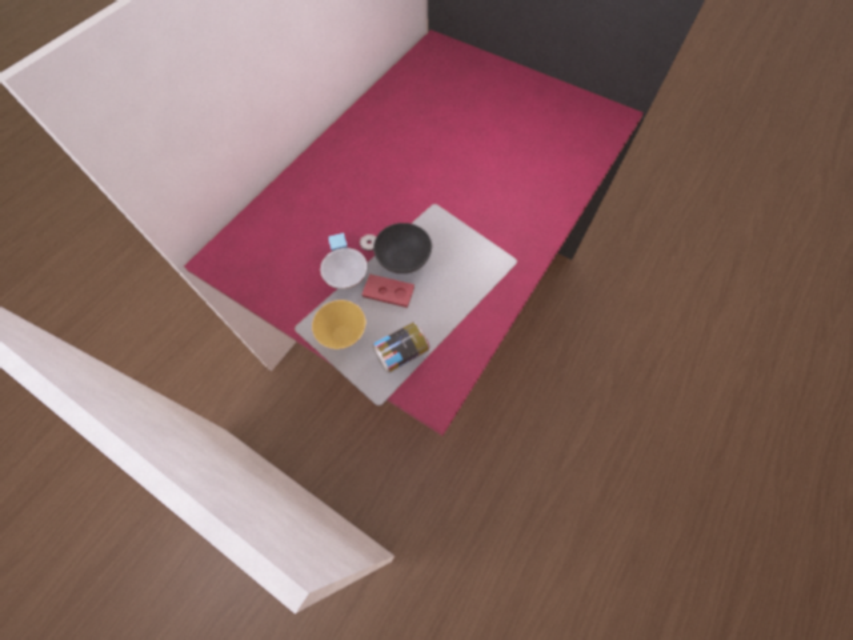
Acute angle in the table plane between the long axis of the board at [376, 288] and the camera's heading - 74°
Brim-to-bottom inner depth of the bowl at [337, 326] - 58 millimeters
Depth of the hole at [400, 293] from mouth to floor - 8 millimeters
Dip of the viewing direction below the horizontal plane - 64°
